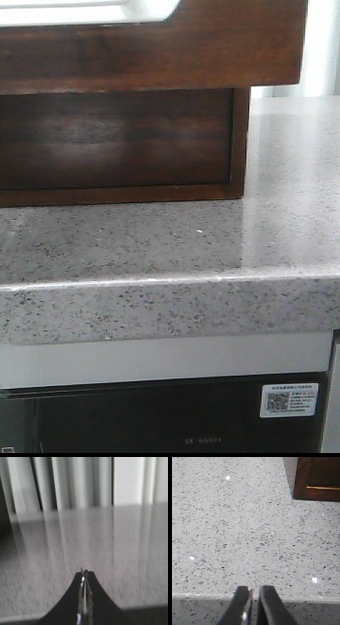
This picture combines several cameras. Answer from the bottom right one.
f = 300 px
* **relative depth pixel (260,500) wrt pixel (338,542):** 4.5 centimeters.
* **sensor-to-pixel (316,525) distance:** 25.0 centimeters.
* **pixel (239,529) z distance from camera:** 24.0 centimeters.
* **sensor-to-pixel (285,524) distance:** 24.9 centimeters.
